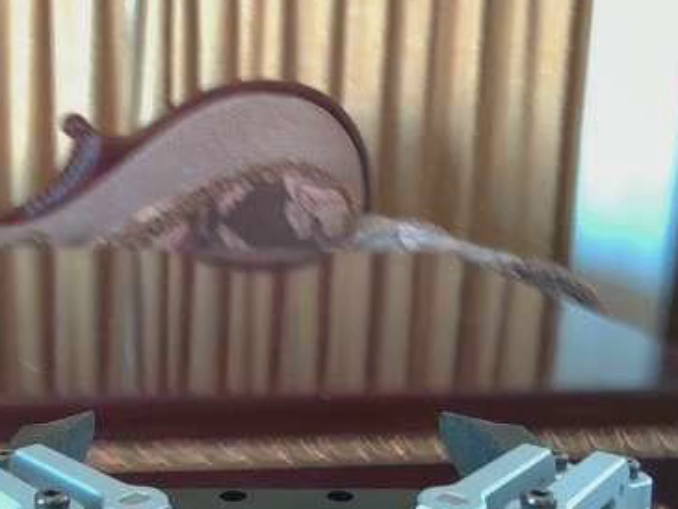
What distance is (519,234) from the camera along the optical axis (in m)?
2.825

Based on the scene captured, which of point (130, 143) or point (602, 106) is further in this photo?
point (602, 106)

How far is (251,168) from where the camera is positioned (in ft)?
5.655

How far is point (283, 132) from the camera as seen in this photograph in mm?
1914

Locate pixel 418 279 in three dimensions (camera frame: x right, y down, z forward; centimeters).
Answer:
(7.2, 2.3, 68.5)

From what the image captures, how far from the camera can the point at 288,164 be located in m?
1.751

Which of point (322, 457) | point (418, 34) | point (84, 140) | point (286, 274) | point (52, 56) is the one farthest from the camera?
point (418, 34)

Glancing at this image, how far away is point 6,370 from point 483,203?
2.505 m

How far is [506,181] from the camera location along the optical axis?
2.789m

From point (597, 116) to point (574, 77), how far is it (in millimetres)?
494

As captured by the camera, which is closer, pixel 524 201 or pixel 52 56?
pixel 52 56

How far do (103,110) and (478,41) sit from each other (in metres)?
1.333

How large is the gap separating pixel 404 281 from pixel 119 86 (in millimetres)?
1920

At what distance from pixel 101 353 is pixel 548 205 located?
101.76 inches

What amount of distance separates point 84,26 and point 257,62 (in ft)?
1.928

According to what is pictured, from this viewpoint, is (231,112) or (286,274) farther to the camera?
(231,112)

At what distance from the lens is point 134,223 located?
5.483ft

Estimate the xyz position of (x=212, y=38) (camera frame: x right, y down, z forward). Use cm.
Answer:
(-42.6, -73.3, 242.7)

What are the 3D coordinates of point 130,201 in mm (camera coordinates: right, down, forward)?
(-534, -137, 1822)

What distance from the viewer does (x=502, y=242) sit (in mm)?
2763

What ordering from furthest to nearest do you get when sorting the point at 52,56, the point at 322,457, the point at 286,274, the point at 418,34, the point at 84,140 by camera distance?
the point at 418,34 > the point at 52,56 > the point at 84,140 > the point at 286,274 > the point at 322,457

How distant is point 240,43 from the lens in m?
2.465

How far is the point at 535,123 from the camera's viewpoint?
2.774 metres
